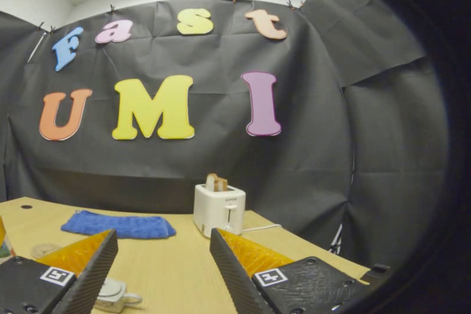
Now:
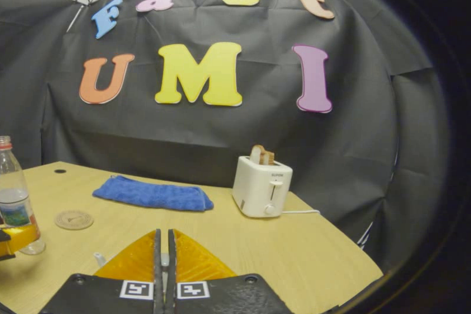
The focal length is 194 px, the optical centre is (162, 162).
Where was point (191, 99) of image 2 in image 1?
[146, 134]
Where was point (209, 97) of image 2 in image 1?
[163, 132]
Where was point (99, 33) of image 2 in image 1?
[59, 65]
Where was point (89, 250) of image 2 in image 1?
hidden
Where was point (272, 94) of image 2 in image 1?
[222, 124]
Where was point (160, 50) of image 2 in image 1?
[116, 86]
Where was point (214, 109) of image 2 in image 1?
[169, 142]
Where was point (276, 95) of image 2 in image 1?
[226, 124]
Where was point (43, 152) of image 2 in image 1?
[7, 186]
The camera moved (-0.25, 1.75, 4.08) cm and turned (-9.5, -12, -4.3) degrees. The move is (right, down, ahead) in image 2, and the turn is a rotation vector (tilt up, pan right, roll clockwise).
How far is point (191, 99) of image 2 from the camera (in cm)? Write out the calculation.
Match in image 1: (146, 134)
Lens distortion: too large to triangulate
Estimated depth ≈ 76.8 cm
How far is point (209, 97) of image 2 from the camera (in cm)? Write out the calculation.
Match in image 1: (163, 132)
Lens distortion: too large to triangulate
Estimated depth ≈ 73.4 cm
